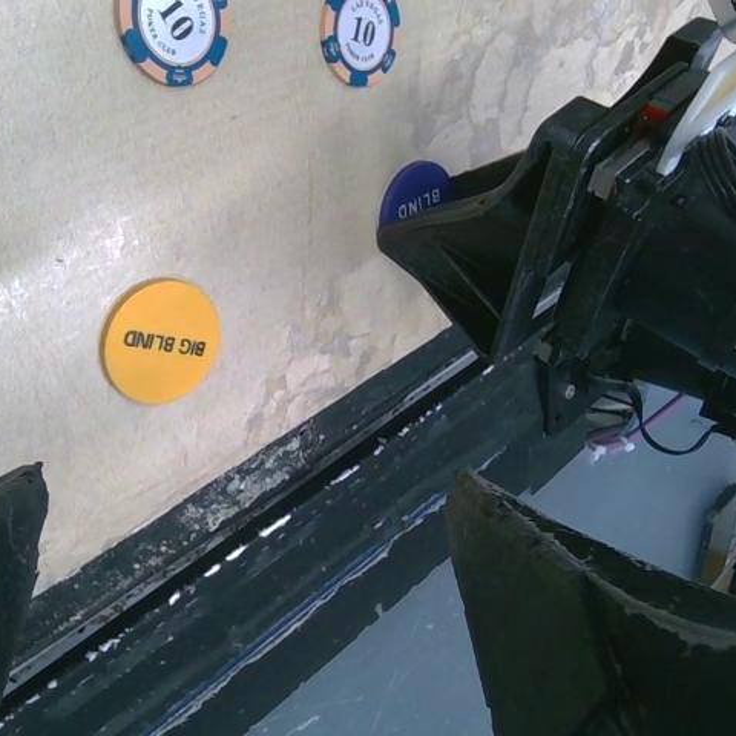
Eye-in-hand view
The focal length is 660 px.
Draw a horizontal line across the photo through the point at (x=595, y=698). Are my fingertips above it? Yes
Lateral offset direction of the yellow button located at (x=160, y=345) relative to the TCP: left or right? Left
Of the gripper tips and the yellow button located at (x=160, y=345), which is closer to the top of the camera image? The yellow button located at (x=160, y=345)
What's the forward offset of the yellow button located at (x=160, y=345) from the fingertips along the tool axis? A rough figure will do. 9 centimeters
